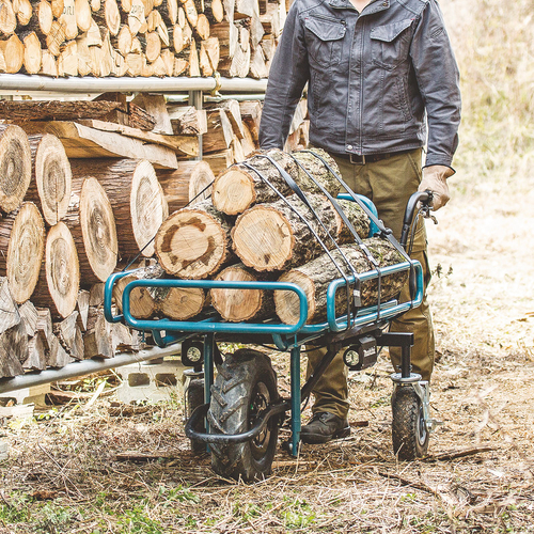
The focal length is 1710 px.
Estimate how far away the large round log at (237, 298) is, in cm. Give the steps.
Endpoints: (210, 292), (272, 292)
Real size ~ 21.7 cm
Size in the image = 272 - 210 = 62 px
Depth = focal length * real size / size in the image = 1710 * 21.7 / 62 = 598.5 cm
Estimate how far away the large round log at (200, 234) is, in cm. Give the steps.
Endpoints: (154, 239), (231, 239)
Real size ~ 27.5 cm
Size in the image = 231 - 154 = 77 px
Depth = focal length * real size / size in the image = 1710 * 27.5 / 77 = 610.7 cm
